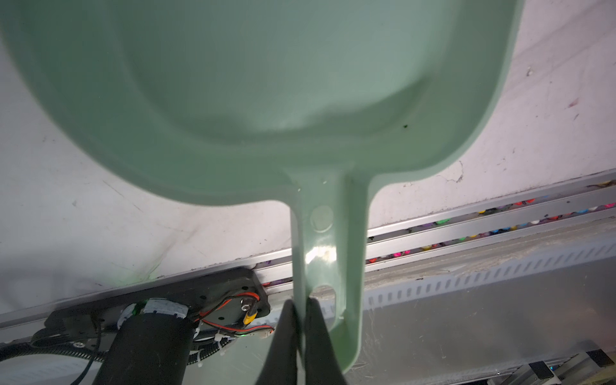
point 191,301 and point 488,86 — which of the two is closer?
point 488,86

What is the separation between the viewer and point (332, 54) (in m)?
0.093

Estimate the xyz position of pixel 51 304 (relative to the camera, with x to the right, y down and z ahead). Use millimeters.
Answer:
(-230, 99, 198)

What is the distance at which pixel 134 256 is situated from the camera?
172 millimetres

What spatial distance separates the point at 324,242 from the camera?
8.4 cm

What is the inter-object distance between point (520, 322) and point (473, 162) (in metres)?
0.348

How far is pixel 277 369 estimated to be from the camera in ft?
0.200

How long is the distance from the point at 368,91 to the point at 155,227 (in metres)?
0.163

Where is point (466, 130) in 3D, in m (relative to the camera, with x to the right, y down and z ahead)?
(0.064, -0.022, 0.084)

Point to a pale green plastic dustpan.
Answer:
(266, 83)

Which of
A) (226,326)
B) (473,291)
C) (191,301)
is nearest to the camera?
(191,301)

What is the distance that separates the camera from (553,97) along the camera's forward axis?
0.426ft

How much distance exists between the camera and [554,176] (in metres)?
0.167

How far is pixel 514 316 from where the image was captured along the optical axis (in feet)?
1.033

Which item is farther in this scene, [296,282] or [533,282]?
[533,282]

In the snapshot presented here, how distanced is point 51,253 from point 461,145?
0.268 m

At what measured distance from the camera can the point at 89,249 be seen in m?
0.163

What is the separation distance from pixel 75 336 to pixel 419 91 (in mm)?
312
